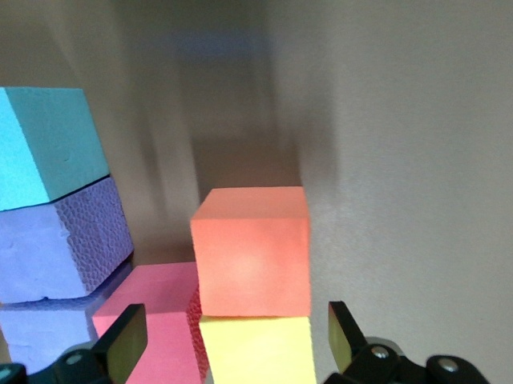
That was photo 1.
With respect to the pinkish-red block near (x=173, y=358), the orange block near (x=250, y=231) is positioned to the right in the frame.
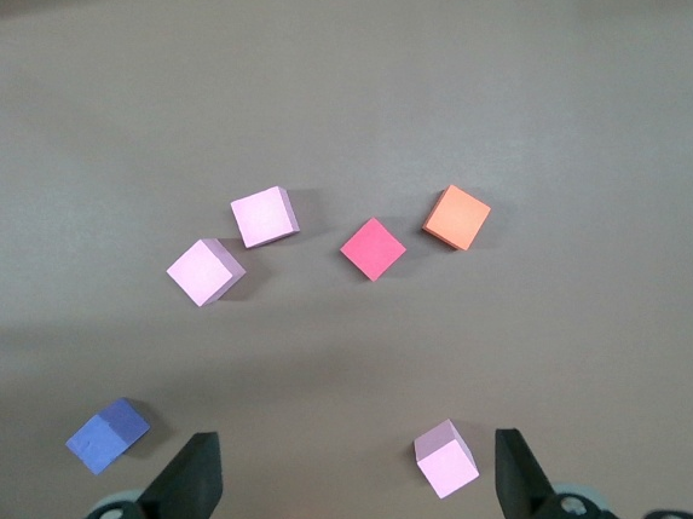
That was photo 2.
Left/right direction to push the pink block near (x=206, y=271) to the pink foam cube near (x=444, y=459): right.
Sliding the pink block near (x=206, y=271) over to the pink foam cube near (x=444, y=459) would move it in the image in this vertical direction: down.
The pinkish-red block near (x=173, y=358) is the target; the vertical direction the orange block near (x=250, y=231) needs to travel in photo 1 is down.
